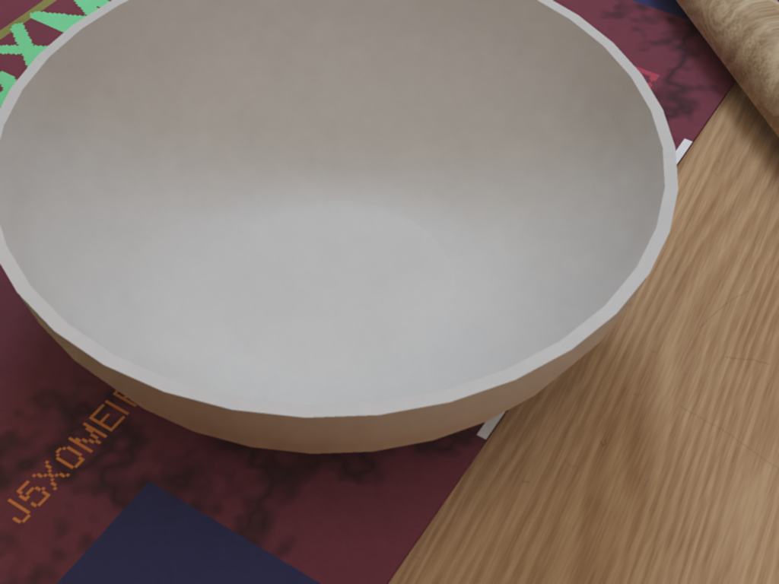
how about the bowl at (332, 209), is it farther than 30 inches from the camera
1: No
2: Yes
1
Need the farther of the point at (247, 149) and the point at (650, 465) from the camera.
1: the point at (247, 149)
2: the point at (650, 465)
1
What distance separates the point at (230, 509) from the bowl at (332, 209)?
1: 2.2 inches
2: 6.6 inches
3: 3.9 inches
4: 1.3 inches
3
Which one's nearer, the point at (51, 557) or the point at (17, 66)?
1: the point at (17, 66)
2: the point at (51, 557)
2
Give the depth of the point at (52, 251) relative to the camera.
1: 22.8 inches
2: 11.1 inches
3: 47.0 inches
2
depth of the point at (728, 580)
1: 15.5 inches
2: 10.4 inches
2
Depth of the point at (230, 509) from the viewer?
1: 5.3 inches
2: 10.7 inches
2
